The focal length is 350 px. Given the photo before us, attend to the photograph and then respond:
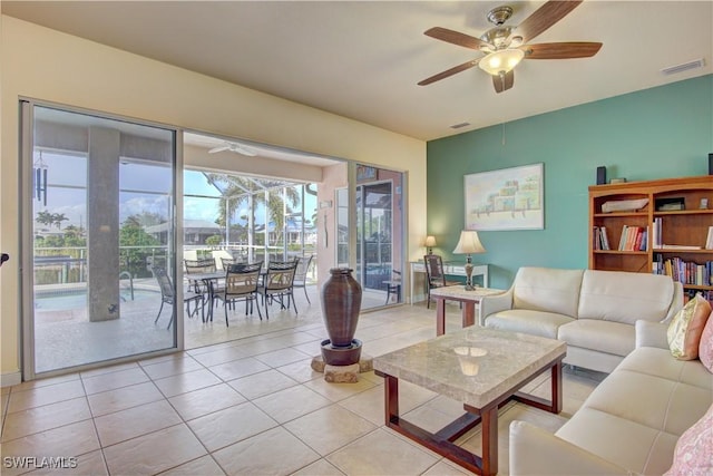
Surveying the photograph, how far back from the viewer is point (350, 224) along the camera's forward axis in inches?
212

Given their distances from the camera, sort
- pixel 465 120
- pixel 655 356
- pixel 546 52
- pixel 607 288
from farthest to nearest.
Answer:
pixel 465 120, pixel 607 288, pixel 546 52, pixel 655 356

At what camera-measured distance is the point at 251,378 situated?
294 centimetres

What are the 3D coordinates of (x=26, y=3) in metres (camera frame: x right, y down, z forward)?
(-2.43, -1.72, 2.58)

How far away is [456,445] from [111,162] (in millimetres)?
3693

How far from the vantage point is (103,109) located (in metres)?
3.15

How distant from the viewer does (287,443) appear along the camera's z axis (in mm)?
2025

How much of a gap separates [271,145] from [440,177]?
320 cm

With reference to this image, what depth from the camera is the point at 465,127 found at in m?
5.59

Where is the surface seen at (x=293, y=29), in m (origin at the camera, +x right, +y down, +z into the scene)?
(-0.52, -1.72, 2.90)

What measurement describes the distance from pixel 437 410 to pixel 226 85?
380 cm

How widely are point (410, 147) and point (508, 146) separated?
1614 mm

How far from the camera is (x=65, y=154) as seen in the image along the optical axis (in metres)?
3.08

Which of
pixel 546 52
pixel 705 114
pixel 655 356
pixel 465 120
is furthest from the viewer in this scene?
pixel 465 120

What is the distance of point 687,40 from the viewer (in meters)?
3.07

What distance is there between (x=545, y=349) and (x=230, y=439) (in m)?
2.03

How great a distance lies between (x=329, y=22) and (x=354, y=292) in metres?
2.22

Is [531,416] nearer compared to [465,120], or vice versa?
[531,416]

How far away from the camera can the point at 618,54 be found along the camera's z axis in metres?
3.28

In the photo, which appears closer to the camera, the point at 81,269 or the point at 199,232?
the point at 81,269

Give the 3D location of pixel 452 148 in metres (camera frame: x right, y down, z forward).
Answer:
(1.66, -1.54, 6.05)

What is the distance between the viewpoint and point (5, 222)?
9.04 feet

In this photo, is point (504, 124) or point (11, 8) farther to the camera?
point (504, 124)
